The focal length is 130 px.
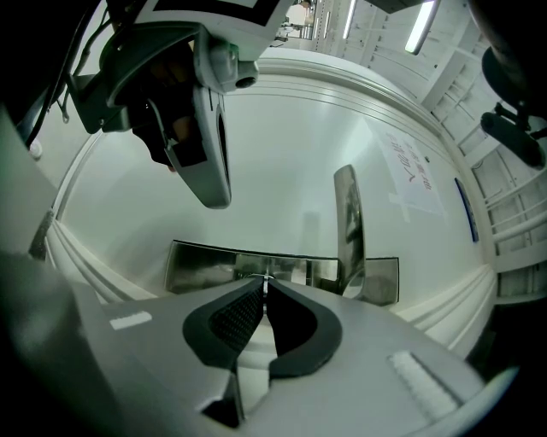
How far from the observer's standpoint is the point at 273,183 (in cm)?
18.7

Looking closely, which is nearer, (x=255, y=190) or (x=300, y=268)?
(x=300, y=268)

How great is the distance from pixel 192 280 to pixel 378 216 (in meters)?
0.283

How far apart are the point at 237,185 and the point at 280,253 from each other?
114 mm

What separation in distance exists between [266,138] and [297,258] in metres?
0.215

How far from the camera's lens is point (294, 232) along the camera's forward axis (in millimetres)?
162

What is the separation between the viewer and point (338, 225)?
11.0 cm

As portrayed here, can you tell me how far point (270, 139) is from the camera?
0.223 m

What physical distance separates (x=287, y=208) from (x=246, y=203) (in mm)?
57

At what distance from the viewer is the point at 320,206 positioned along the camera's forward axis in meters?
0.176

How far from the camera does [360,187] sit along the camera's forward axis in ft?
0.630

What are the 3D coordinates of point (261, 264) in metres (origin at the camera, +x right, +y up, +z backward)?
(-0.012, -0.058, -0.145)

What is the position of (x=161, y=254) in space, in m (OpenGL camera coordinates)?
(-0.154, -0.056, -0.143)

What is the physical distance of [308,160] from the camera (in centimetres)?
20.6

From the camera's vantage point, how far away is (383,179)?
0.663ft

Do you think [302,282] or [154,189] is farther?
[154,189]

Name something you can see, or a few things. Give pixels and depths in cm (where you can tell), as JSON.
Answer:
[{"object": "white paper notice", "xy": [412, 171]}, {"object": "tall brushed-steel lock plate", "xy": [205, 264], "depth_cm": 14.3}, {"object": "small silver metal key", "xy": [266, 275]}, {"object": "straight brushed-steel lever handle", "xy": [348, 222], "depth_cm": 10.1}, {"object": "smooth white door", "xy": [282, 161], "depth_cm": 20.3}]

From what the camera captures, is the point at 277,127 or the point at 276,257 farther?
the point at 277,127
